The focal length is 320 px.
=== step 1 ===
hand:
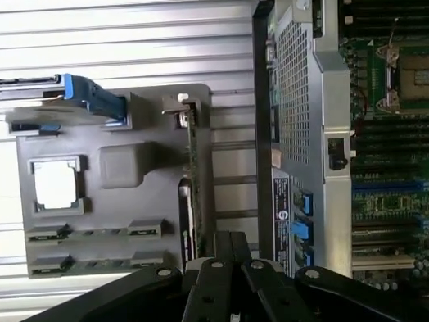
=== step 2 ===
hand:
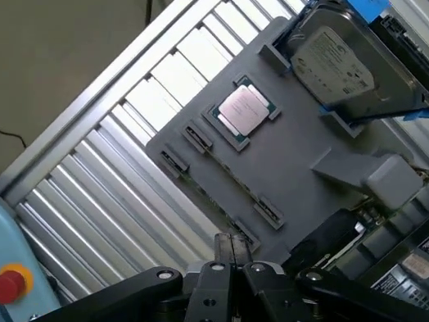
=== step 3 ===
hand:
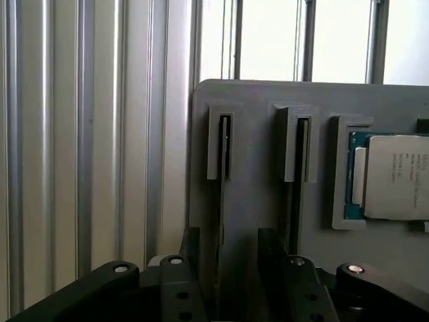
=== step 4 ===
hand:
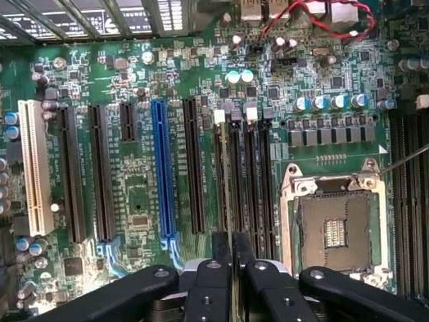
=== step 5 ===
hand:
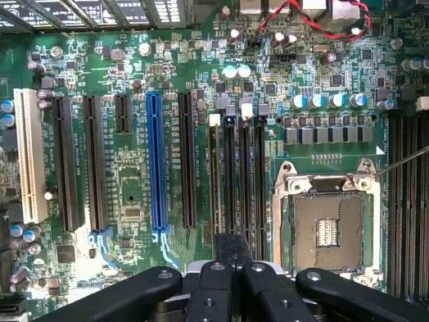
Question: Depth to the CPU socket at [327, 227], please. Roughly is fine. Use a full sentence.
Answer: The z-distance from the camera to the CPU socket at [327, 227] is 0.23m.

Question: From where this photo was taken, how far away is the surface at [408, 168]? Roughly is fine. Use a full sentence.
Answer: The distance from the camera to the surface at [408, 168] is 0.23m.

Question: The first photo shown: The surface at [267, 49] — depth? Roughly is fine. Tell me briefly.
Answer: The surface at [267, 49] sits 0.33m from the camera.

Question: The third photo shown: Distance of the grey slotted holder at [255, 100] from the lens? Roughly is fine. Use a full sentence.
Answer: The grey slotted holder at [255, 100] has a depth from the camera of 0.17m.

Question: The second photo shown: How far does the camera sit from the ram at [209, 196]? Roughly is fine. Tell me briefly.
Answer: The depth of the ram at [209, 196] is 0.35m.

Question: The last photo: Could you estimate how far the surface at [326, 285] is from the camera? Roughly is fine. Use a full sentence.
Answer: Seen from the camera, the surface at [326, 285] lies at a depth of 0.10m.

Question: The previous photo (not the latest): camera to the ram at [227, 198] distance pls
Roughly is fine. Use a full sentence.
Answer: The camera sees the ram at [227, 198] at a depth of 0.22m.

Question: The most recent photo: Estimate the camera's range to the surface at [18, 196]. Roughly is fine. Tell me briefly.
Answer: Measured from the camera, the surface at [18, 196] is 0.22m away.

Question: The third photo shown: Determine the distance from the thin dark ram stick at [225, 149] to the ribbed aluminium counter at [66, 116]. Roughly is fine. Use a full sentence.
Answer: The real-world distance between the thin dark ram stick at [225, 149] and the ribbed aluminium counter at [66, 116] is approximately 0.09m.

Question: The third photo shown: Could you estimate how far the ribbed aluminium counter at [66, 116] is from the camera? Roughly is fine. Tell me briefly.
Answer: The ribbed aluminium counter at [66, 116] sits 0.18m from the camera.

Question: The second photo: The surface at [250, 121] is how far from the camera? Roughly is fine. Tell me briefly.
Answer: The scene depth at the surface at [250, 121] is 0.33m.

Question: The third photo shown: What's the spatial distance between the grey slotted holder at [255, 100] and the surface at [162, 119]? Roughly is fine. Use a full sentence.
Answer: The straight-line distance between the grey slotted holder at [255, 100] and the surface at [162, 119] is 0.05m.

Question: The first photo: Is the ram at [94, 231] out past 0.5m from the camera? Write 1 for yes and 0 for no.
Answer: 0

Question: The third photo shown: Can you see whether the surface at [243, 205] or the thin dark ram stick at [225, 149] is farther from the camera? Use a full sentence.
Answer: When the surface at [243, 205] and the thin dark ram stick at [225, 149] are compared by camera distance, the farther is the surface at [243, 205].

